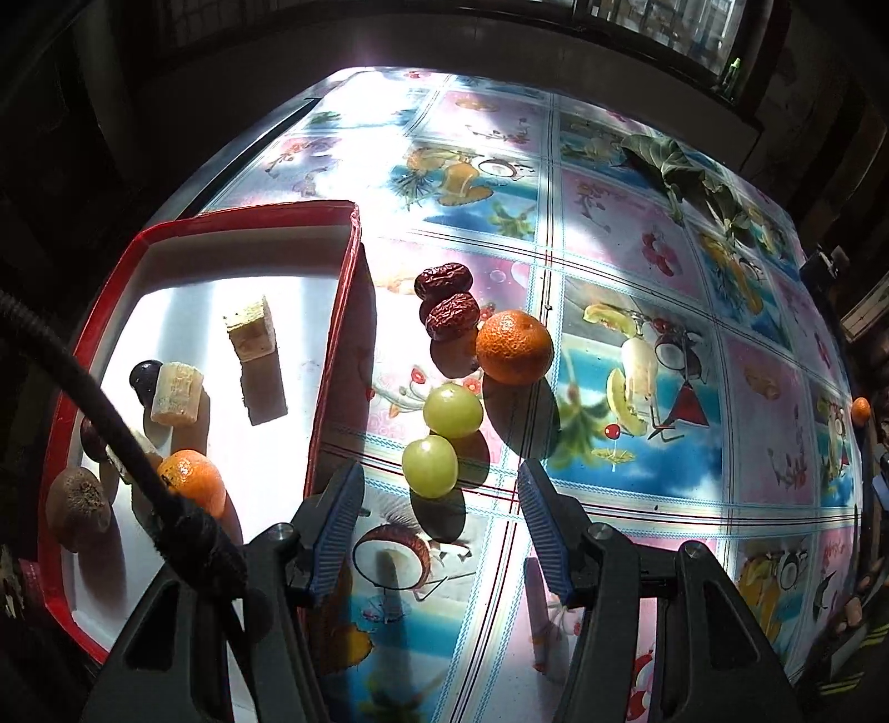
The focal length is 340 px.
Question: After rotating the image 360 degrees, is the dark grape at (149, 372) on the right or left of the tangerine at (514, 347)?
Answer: left

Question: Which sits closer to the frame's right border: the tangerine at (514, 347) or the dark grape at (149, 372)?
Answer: the tangerine

